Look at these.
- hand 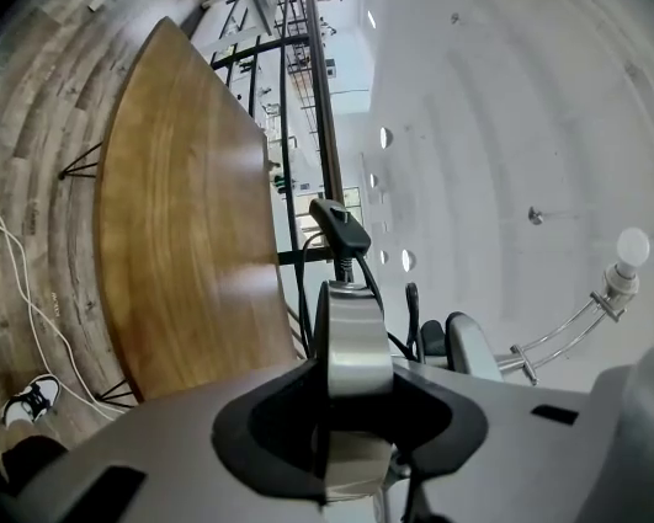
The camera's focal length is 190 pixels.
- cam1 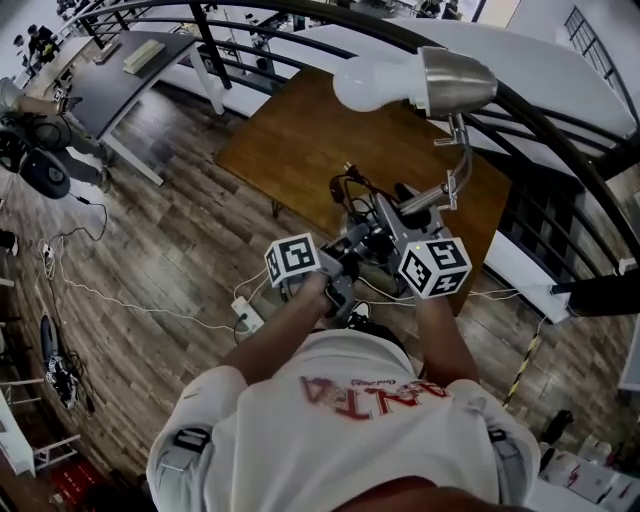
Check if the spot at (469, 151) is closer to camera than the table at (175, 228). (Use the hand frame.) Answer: no
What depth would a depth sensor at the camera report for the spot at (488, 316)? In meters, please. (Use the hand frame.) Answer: 2.8
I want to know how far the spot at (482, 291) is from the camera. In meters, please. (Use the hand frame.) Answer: 3.0
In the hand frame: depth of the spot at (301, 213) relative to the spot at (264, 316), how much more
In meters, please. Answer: 6.9
